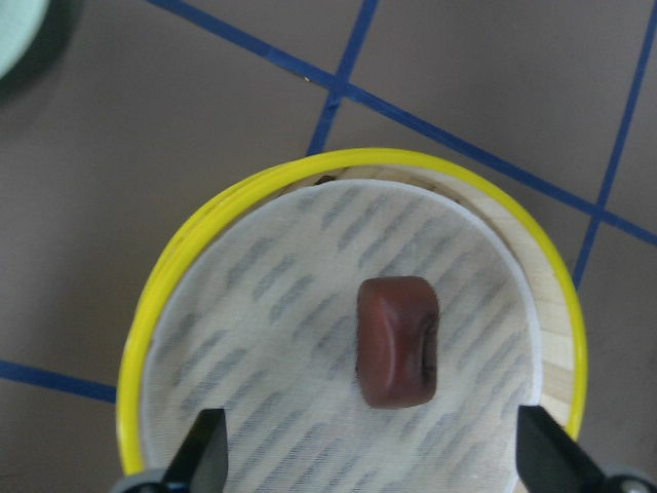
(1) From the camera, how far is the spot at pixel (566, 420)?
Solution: 240 mm
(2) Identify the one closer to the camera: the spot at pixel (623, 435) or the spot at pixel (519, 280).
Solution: The spot at pixel (519, 280)
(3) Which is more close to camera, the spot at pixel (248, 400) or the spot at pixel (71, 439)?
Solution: The spot at pixel (248, 400)
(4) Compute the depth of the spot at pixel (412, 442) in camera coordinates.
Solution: 251 mm
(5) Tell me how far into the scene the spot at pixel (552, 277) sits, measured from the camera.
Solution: 237 mm
